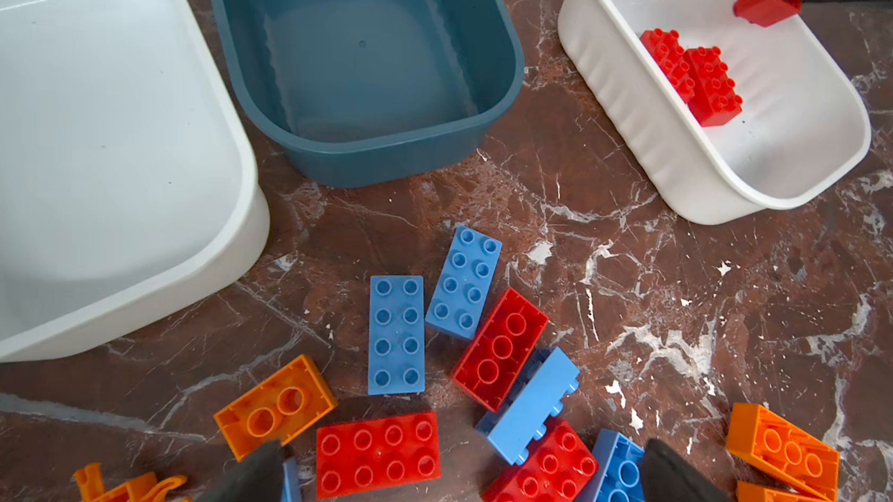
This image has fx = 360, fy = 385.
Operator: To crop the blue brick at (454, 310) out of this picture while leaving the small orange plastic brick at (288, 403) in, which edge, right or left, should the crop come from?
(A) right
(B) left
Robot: (A) right
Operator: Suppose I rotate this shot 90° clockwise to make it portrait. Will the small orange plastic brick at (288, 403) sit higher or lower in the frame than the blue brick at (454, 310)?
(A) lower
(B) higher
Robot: (B) higher
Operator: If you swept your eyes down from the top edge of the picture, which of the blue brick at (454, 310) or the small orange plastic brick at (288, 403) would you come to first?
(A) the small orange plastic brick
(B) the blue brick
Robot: (B) the blue brick
